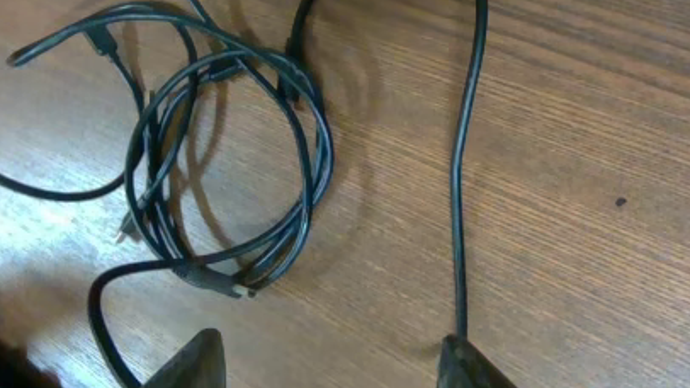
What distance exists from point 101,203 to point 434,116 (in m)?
0.24

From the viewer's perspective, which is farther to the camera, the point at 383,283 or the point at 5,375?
the point at 5,375

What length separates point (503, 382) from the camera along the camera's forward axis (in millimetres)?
77

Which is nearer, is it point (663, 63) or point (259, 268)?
point (663, 63)

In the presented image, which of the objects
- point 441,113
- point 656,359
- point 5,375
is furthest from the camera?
point 5,375

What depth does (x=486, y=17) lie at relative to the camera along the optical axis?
28.9cm

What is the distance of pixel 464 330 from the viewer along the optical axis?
28.9cm

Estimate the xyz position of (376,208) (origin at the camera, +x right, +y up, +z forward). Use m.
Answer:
(0.017, -0.008, 0.311)

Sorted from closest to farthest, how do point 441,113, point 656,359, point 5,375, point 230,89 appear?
point 656,359
point 441,113
point 230,89
point 5,375

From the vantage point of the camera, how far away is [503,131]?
28.6 centimetres

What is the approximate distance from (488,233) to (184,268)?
189 millimetres

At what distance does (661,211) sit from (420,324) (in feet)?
0.42

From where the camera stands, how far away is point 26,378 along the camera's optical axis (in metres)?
0.41

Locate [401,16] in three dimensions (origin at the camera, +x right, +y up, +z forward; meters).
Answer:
(0.032, 0.101, 0.309)

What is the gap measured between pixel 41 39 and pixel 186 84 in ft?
0.47

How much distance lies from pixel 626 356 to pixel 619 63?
13.8 centimetres

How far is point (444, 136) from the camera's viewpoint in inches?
11.71

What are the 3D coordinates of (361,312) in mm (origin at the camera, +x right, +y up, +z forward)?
(9, -65, 312)

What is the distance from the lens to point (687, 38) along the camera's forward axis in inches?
10.05

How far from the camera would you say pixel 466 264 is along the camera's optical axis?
11.45 inches

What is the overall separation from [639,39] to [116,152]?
0.33 m

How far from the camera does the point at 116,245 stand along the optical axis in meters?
0.38

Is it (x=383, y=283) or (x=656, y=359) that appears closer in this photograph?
(x=656, y=359)
